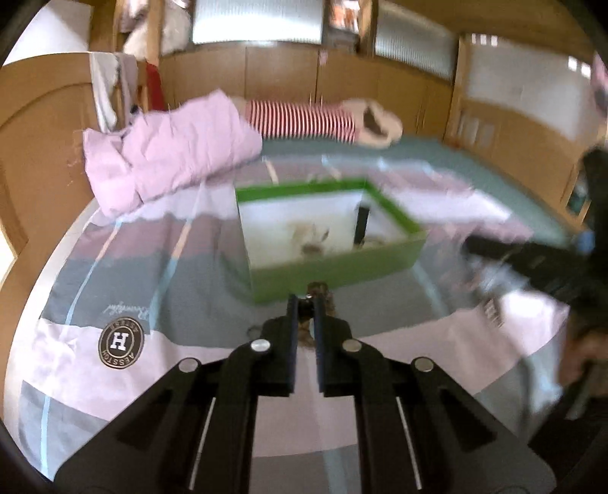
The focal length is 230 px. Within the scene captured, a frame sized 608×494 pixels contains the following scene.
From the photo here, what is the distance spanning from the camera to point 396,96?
1.18 meters

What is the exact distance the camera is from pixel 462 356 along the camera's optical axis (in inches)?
9.31

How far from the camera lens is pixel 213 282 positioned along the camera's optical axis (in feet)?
1.05

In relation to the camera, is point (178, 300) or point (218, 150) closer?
point (178, 300)

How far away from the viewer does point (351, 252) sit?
29.0 cm

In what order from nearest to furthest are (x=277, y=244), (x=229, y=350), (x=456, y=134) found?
(x=229, y=350), (x=277, y=244), (x=456, y=134)

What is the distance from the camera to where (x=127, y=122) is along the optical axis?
1.905 feet

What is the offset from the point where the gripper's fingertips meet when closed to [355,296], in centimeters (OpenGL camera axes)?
(7.4, -4.3, -19.2)

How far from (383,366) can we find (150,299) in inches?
13.05

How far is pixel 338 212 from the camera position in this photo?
48.1 centimetres

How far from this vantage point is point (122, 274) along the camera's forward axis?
0.30m

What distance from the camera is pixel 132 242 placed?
36.7cm

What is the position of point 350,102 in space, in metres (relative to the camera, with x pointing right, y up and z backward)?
(0.238, 0.714, -1.036)

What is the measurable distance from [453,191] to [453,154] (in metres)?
0.74

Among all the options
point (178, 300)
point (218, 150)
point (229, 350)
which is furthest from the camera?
point (218, 150)

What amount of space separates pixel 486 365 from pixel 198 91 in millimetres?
1426

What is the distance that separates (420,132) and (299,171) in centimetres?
123.4

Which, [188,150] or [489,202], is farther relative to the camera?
[489,202]

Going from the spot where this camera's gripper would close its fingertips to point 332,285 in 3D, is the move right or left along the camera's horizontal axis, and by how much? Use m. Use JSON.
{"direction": "right", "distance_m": 0.041}

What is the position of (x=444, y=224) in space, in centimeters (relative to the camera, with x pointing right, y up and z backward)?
(34.0, 4.1, -49.4)

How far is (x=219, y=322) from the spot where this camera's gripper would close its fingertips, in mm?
188

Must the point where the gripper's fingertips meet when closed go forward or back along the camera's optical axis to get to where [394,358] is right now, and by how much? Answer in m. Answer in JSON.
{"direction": "forward", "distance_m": 0.114}

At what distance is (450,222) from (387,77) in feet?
3.68

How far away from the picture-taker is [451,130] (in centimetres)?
134.5

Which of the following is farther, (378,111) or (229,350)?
(378,111)

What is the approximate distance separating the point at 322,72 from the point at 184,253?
1.19 m

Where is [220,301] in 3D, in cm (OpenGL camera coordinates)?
(-11.3, -8.1, -29.6)
